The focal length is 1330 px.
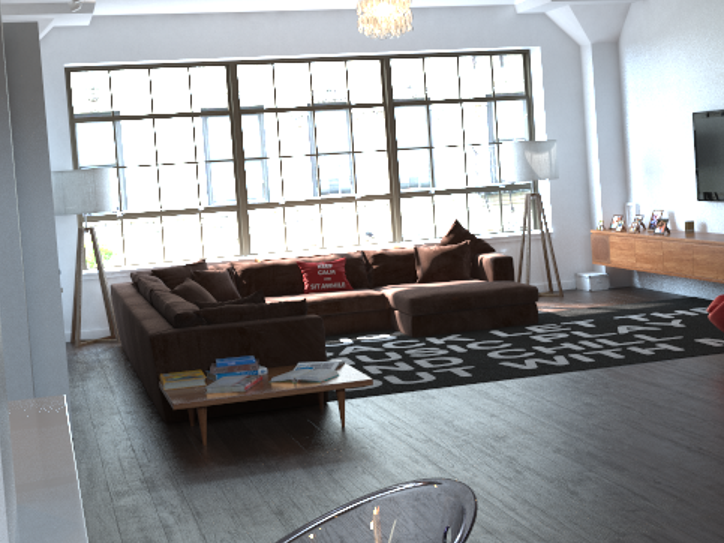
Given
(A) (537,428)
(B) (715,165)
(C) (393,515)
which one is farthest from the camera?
(B) (715,165)

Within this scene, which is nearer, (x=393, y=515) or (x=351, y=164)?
(x=393, y=515)

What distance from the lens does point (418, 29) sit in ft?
43.7

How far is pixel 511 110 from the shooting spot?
45.8ft

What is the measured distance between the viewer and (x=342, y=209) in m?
13.7

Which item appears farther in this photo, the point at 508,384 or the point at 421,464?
the point at 508,384

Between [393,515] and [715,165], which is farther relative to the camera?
[715,165]

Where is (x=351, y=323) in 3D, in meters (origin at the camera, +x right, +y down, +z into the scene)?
(-0.08, 0.45, 11.62)

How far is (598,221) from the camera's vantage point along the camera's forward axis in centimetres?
1368

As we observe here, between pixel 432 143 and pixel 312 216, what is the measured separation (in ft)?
4.80

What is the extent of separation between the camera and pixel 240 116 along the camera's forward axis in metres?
13.3

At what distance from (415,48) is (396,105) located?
2.16ft

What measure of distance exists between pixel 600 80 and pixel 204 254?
4.37 metres

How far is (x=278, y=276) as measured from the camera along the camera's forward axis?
1209cm

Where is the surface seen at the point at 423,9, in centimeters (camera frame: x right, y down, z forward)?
(62, -263, 1333)

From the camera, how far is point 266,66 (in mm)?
13382

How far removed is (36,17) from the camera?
11.7 meters

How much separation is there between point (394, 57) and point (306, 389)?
683 centimetres

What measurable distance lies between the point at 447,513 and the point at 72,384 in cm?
840

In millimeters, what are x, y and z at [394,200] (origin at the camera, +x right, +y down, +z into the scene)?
(343, -732, 13695)

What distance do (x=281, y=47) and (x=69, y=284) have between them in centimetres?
299

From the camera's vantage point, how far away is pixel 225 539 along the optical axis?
18.3 feet

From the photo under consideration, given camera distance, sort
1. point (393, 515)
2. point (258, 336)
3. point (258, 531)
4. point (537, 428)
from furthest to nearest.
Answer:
point (258, 336) → point (537, 428) → point (258, 531) → point (393, 515)
